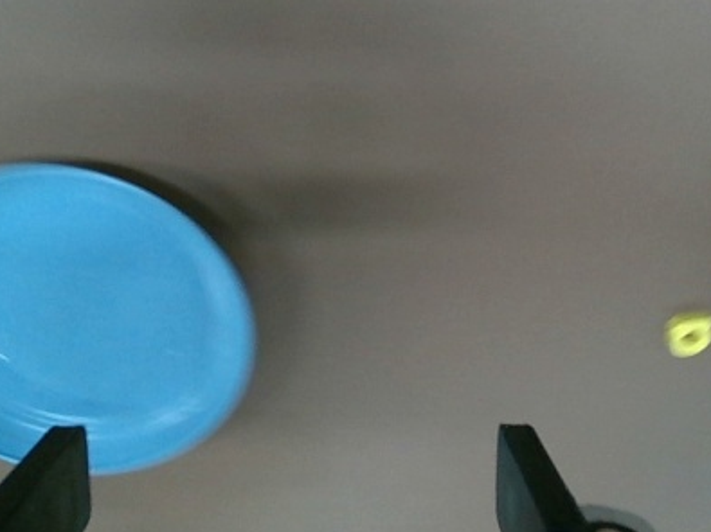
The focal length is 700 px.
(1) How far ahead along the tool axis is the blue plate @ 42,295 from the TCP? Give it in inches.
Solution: 8.8
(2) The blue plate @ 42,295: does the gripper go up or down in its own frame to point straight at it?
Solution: down
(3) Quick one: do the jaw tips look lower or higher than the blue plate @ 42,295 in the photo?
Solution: lower
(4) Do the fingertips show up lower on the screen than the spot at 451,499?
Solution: no
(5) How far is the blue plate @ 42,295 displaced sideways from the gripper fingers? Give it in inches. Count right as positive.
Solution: -6.2
